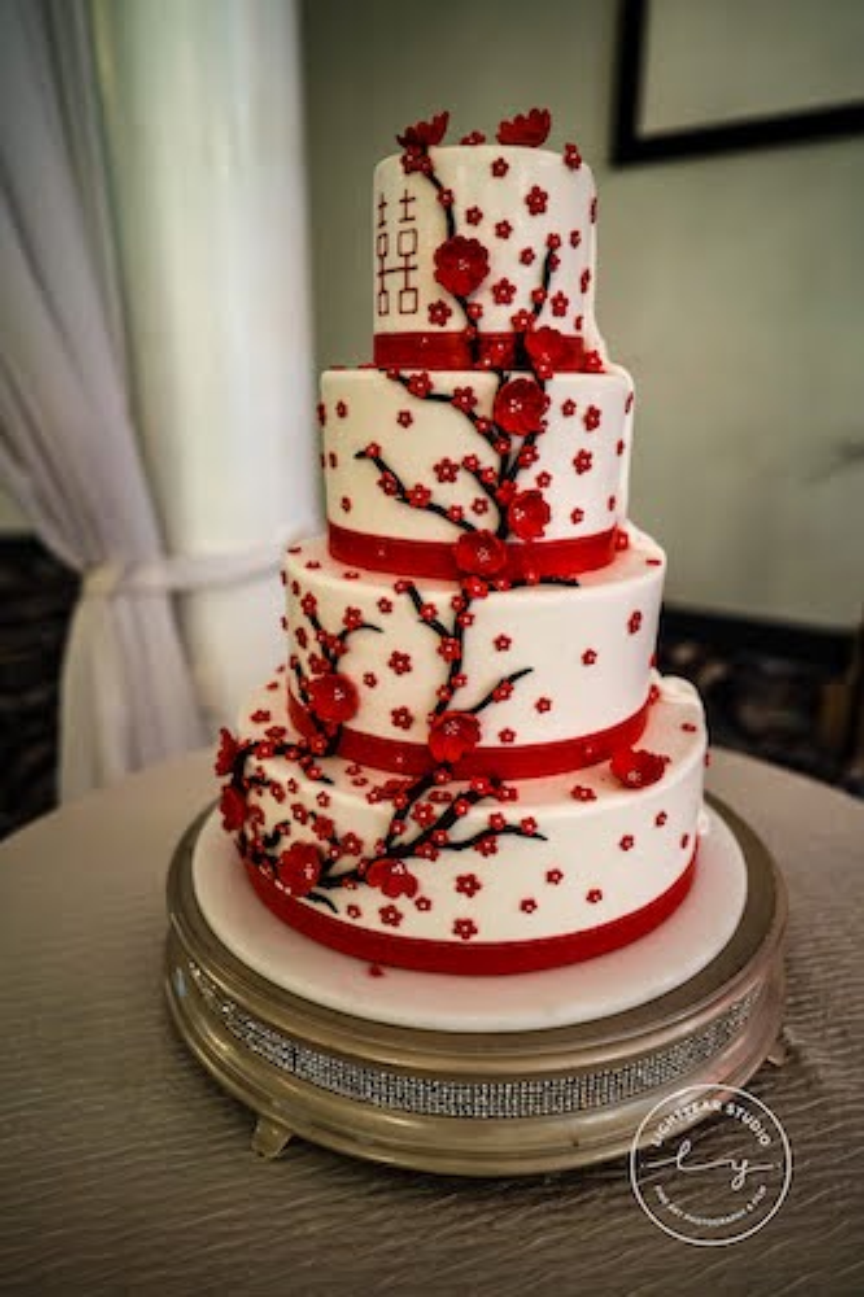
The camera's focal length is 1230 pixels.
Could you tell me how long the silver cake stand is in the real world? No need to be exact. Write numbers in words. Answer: Thirty-seven centimetres
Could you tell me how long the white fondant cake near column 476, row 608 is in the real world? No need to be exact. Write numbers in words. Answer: Fifty-six centimetres
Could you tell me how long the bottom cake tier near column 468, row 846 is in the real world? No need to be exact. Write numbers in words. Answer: Thirty-one centimetres
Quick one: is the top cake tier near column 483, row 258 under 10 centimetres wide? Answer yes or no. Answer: No
